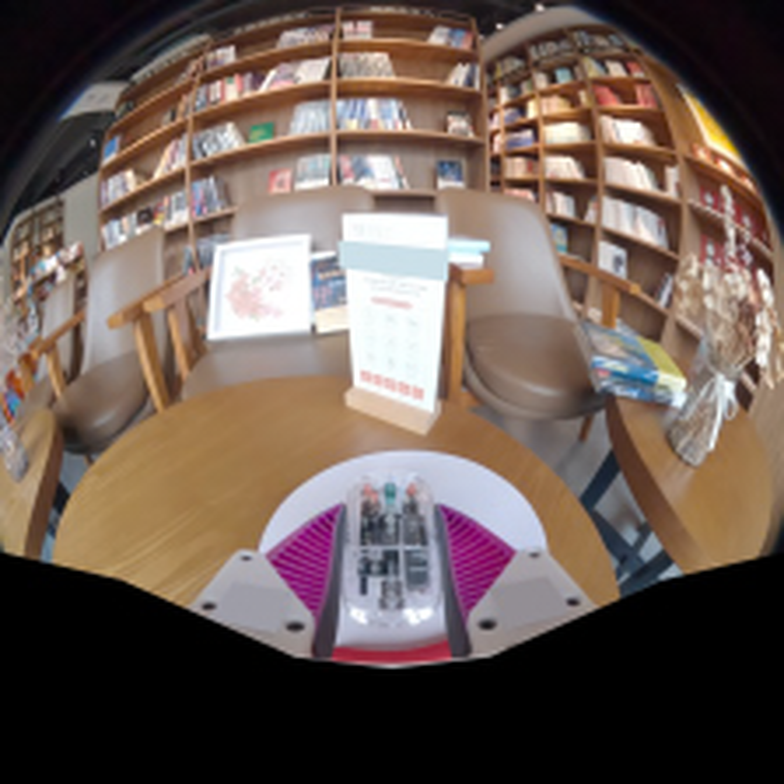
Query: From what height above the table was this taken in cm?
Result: The camera is at 23.1 centimeters.
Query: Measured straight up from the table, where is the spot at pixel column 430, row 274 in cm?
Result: It's 16.7 centimeters up.
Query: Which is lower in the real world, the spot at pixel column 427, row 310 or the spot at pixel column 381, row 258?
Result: It's the spot at pixel column 427, row 310.
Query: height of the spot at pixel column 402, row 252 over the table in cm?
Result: It's 18.4 centimeters up.
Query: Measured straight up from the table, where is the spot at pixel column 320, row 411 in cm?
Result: Its height is 0.0 centimeters.
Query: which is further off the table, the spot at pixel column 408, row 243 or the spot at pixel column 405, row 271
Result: The spot at pixel column 408, row 243 is higher.
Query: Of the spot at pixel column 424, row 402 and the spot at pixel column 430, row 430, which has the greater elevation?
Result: It's the spot at pixel column 424, row 402.
